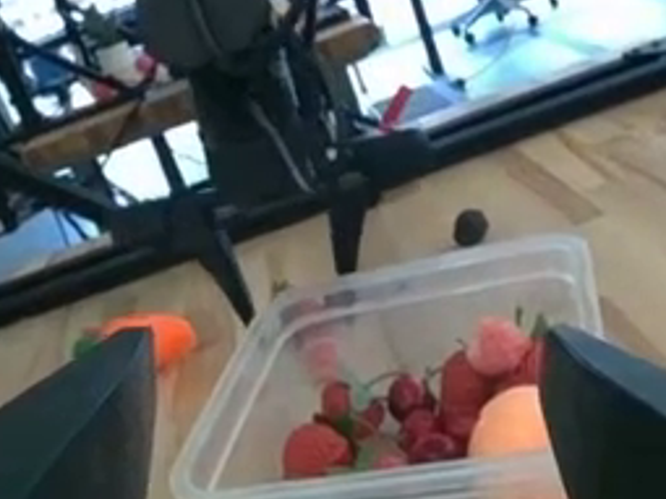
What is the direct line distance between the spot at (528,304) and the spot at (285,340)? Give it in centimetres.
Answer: Roughly 12.4 centimetres.
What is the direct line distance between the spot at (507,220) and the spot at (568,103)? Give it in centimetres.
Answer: Roughly 21.7 centimetres.
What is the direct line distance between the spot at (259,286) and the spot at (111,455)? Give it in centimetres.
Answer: Roughly 59.1 centimetres.
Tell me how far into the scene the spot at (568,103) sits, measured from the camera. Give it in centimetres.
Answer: Roughly 79.3 centimetres.
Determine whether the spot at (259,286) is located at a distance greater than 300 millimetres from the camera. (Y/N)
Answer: Y.
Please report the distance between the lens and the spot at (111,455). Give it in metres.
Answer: Roughly 0.083 metres.
